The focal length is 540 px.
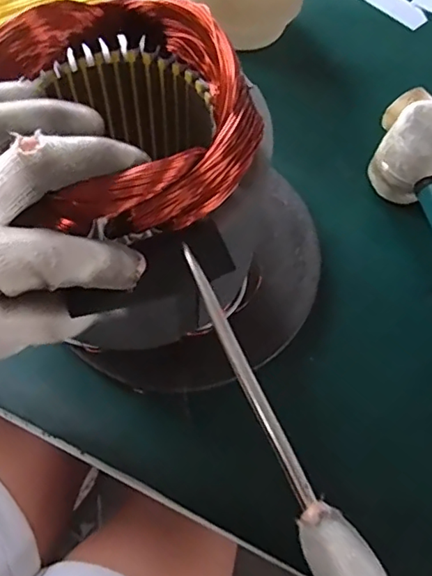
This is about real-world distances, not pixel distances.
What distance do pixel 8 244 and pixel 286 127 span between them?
312 millimetres

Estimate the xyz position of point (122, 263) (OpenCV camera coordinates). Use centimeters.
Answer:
(-3.7, -1.0, 21.3)

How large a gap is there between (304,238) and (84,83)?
0.189 meters

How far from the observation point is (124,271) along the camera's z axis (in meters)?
0.215

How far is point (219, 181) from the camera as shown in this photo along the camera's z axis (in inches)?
9.11

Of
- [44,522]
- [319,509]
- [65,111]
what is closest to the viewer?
[319,509]

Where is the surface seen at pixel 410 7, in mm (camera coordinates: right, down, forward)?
(186, -271, 514)

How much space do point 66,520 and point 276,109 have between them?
435 mm

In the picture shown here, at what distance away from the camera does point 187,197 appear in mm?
226

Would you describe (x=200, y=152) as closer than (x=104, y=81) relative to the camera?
Yes

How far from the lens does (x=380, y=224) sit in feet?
1.348

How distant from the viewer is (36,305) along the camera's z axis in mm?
220

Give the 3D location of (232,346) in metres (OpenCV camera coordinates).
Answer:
(0.006, 0.022, 0.217)

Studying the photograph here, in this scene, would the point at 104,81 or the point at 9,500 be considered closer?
the point at 104,81

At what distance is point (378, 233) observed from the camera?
40.6 centimetres

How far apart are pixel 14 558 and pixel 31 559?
0.019 m

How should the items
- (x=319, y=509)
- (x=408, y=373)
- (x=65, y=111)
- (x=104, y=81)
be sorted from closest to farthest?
(x=319, y=509)
(x=65, y=111)
(x=104, y=81)
(x=408, y=373)

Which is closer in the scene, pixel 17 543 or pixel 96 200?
pixel 96 200

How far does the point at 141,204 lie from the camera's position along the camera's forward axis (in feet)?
0.724

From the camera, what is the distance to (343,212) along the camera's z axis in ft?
1.352

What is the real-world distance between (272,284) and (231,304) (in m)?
0.032

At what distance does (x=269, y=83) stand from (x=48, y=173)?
0.324m

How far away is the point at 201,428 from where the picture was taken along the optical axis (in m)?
0.343
